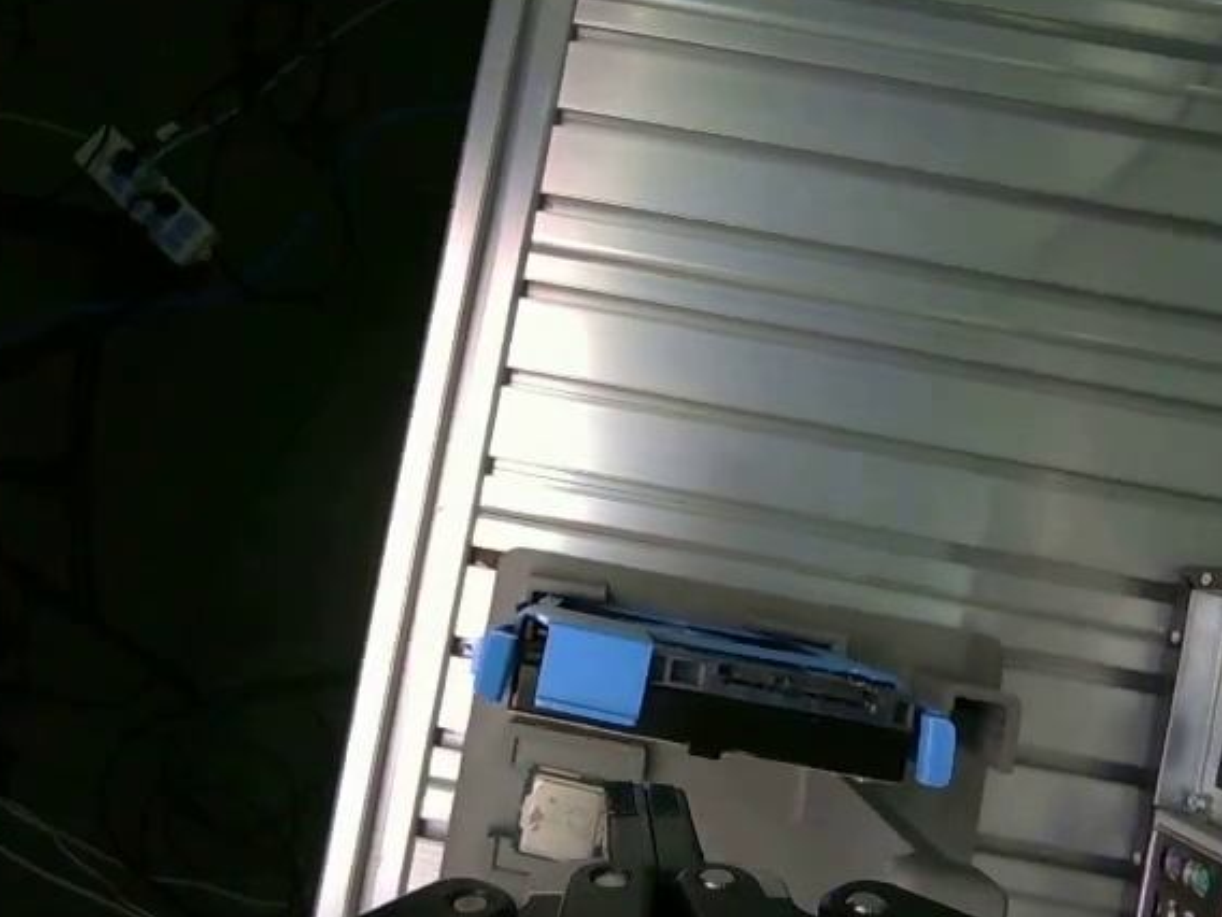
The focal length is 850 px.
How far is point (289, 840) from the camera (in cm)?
120.7
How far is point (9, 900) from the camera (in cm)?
121.6
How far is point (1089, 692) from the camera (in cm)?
36.2
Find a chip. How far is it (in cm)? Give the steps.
Position in the image: (558, 816)
Edges: (562, 776), (562, 859)
Apparent span = 859 - 776 = 83 px
Actual span ≈ 3.4 cm
Distance = focal length · actual span / apparent span = 850 · 3.4 / 83 = 34.8 cm
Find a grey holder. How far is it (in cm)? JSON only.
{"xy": [760, 605], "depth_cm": 36.1}
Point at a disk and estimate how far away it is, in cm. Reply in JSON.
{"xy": [719, 689], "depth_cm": 21.2}
